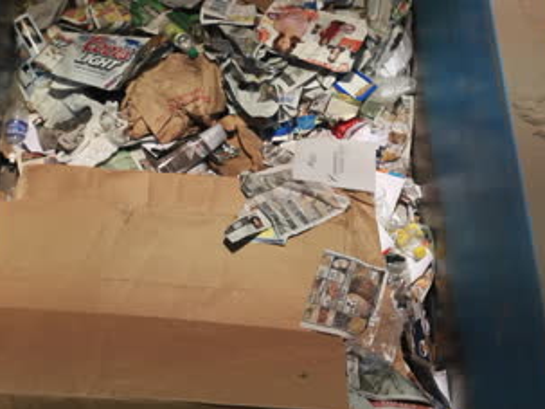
Input: Ignore everything else; how wide is the crumpled brown paper at (x=173, y=98) (feet)? Tell me briefly.
Output: About 0.9 ft across.
Input: distance from the crumpled brown paper at (x=173, y=98) to the white sheet of paper at (x=335, y=163) (feet)? Answer in a sentence.
Output: They're about 1.6 ft apart.
Input: Give me the depth of the white sheet of paper at (x=335, y=163). Use feet. Answer in a sentence.
Output: It's roughly 8.4 ft from the lens.
